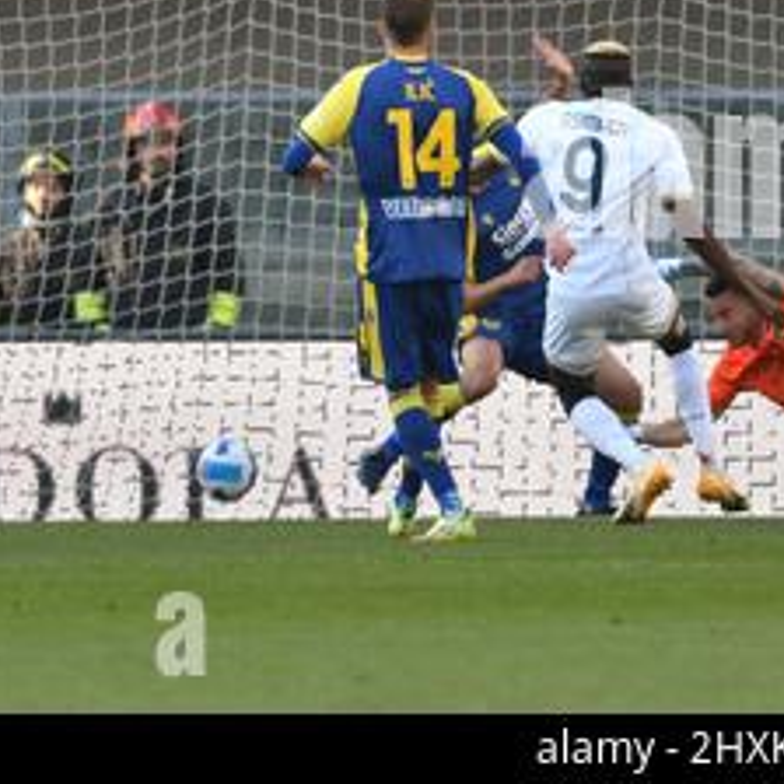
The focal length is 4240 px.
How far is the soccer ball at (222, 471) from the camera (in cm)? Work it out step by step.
Edge pixels: (226, 432), (226, 501)
True span ≈ 27.8 cm
Apparent span = 501 - 432 = 69 px
Distance = focal length × true span / apparent span = 4240 × 27.8 / 69 = 1708.3 cm
